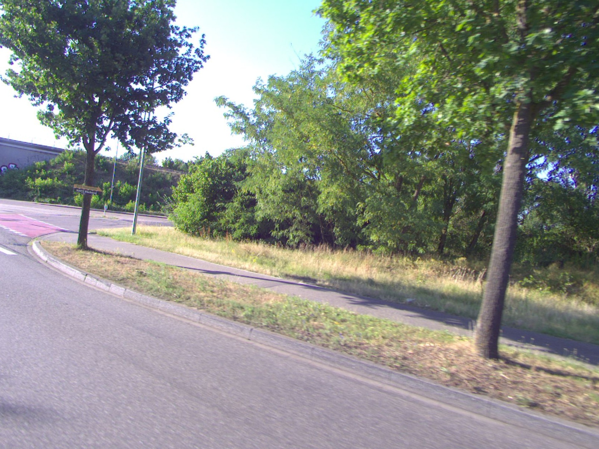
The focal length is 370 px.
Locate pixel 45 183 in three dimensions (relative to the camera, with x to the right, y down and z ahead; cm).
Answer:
(-2898, -454, 4098)

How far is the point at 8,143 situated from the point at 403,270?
54.1 m

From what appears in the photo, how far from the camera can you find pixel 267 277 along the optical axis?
10339 millimetres

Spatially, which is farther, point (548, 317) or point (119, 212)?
point (119, 212)

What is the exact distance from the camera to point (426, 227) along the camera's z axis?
14.3 meters

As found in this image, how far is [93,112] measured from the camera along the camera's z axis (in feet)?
32.7

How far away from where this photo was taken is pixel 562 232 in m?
23.6

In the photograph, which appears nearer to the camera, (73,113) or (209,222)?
(73,113)

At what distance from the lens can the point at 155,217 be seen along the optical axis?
137 feet

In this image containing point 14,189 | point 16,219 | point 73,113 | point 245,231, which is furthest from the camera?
point 14,189

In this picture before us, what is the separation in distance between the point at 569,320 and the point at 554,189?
1180 centimetres

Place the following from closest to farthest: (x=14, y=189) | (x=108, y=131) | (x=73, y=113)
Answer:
(x=73, y=113) → (x=108, y=131) → (x=14, y=189)

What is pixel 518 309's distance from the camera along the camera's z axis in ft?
29.5

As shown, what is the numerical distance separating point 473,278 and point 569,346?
5712 mm

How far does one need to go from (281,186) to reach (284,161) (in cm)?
123

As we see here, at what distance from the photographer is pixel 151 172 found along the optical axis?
174 feet

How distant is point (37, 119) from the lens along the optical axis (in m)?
11.6

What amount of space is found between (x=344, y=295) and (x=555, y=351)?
13.6ft

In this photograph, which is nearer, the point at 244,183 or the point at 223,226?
the point at 223,226

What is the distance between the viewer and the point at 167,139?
37.2ft

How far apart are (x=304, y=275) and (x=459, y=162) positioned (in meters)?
5.55

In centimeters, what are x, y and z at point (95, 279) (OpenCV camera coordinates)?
(-416, 109, 732)

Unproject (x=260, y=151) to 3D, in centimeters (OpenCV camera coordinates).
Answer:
(-196, -348, 1837)
